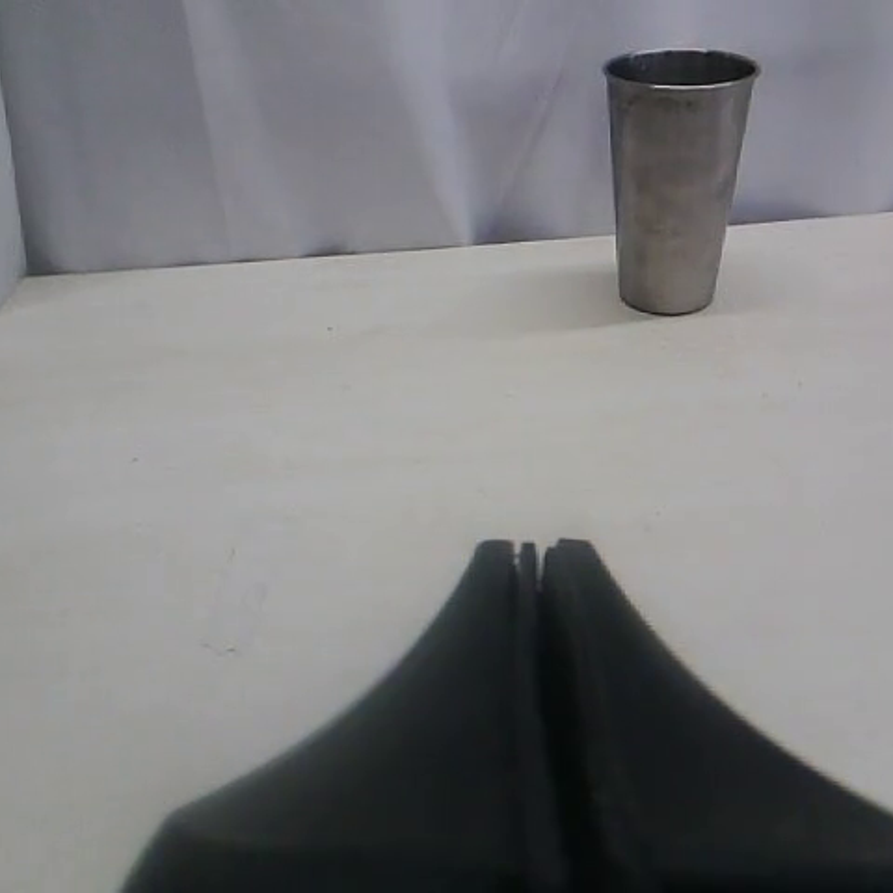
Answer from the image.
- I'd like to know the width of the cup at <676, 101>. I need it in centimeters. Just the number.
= 7.0
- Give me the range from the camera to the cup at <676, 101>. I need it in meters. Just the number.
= 0.487
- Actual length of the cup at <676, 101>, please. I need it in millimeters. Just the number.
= 158
